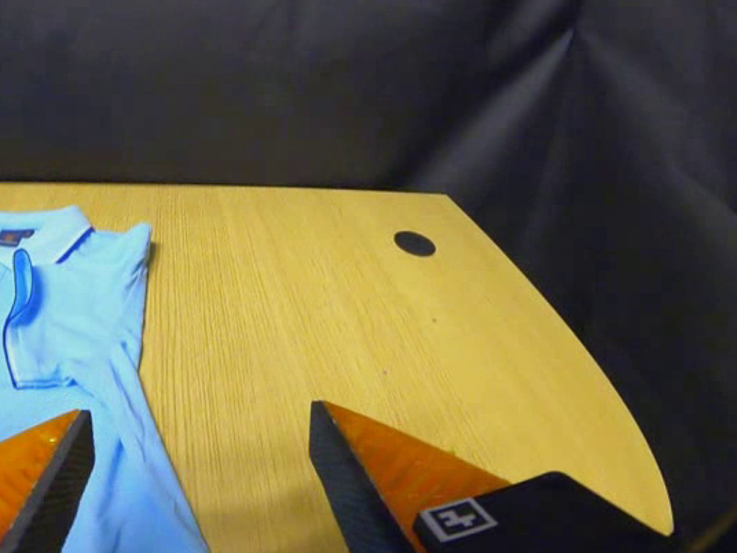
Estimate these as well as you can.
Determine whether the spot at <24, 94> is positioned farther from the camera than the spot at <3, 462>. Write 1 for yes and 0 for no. 1
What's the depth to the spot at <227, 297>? Depth: 38.6 centimeters.
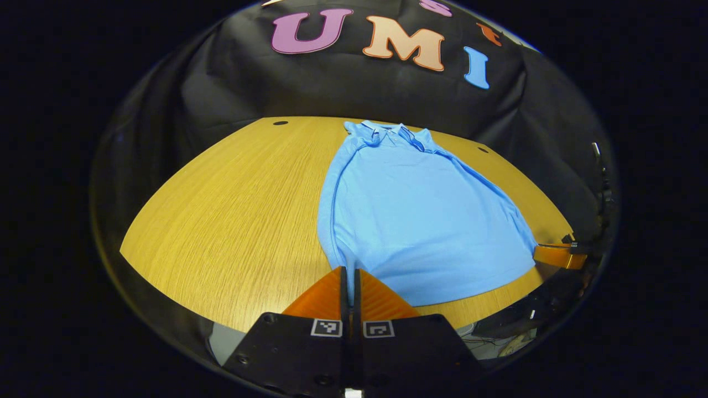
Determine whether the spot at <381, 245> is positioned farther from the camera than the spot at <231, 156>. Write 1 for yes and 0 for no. 0
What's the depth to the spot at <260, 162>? Depth: 29.3 centimeters.
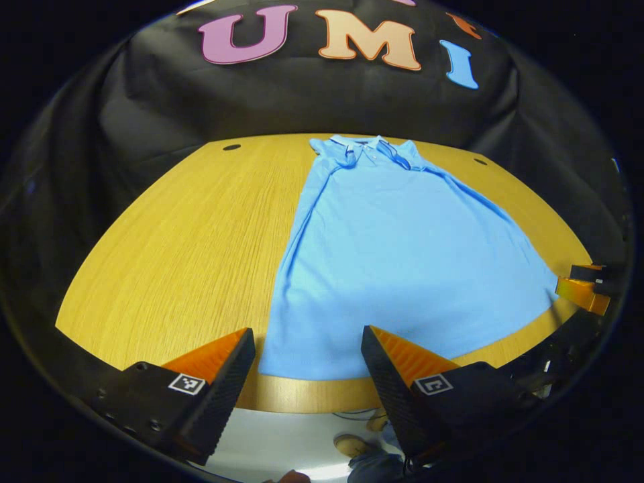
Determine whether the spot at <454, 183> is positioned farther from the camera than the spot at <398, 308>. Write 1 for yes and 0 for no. 1
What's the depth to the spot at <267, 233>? Depth: 24.4 centimeters.
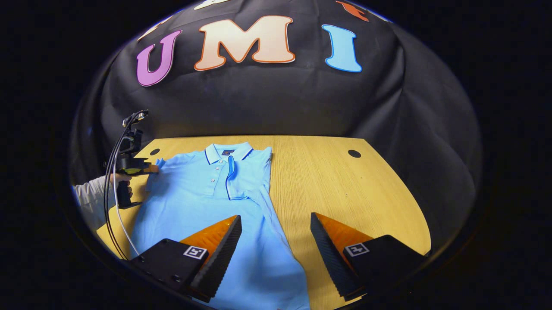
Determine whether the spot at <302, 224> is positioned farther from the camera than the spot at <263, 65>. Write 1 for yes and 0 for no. 0
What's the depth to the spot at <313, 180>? Depth: 36.2 centimeters.
